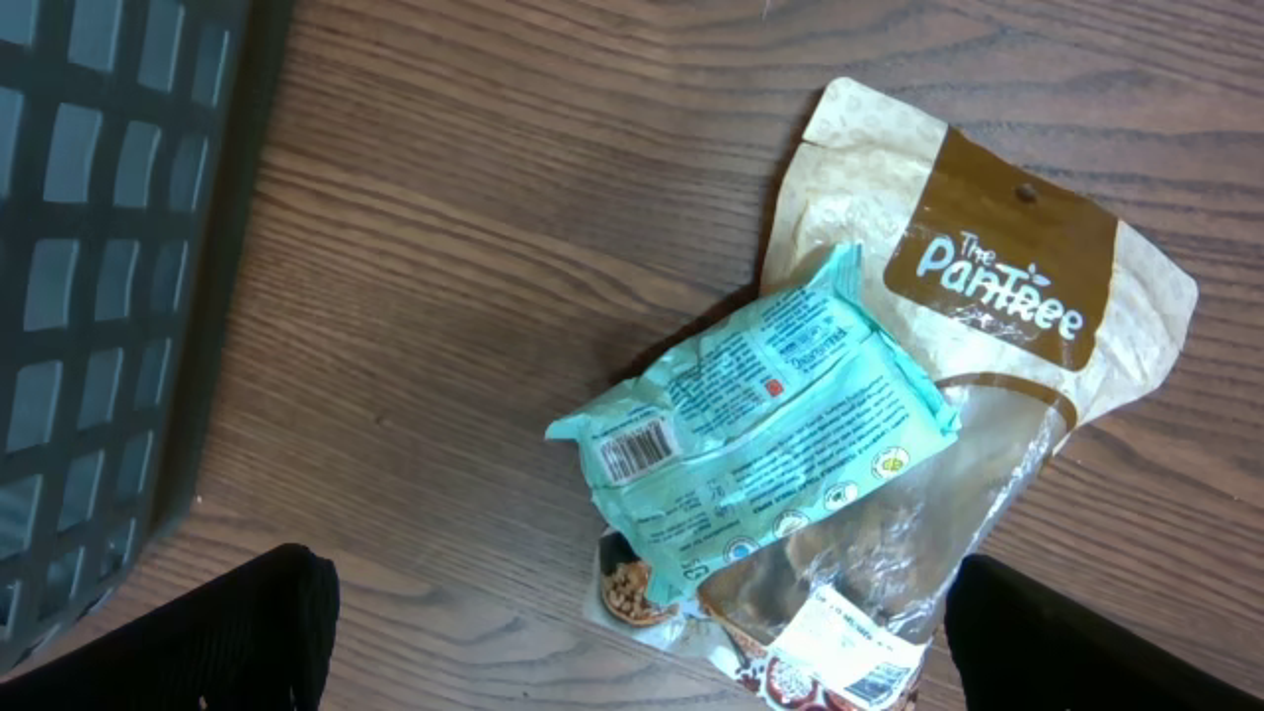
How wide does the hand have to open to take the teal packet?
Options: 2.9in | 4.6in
2.9in

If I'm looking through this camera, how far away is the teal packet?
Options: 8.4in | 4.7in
8.4in

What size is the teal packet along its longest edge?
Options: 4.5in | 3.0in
4.5in

